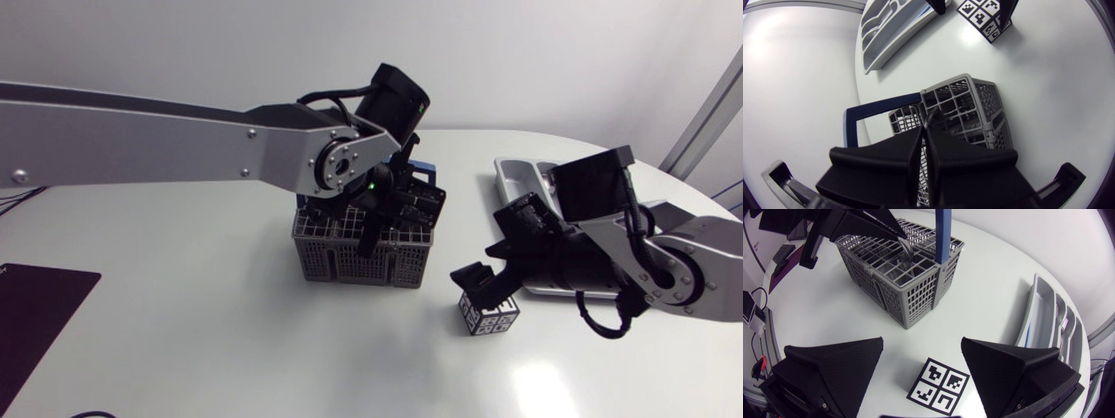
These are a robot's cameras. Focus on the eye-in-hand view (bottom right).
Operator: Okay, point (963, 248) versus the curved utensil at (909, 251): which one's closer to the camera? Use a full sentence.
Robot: Of the curved utensil at (909, 251) and point (963, 248), the one nearer the lens is the curved utensil at (909, 251).
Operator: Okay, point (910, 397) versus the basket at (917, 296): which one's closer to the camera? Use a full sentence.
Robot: Of the basket at (917, 296) and point (910, 397), the one nearer the lens is point (910, 397).
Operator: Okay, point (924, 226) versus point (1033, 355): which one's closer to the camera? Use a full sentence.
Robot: Of point (1033, 355) and point (924, 226), the one nearer the lens is point (1033, 355).
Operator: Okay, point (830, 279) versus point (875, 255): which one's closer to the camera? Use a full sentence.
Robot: Of point (875, 255) and point (830, 279), the one nearer the lens is point (875, 255).
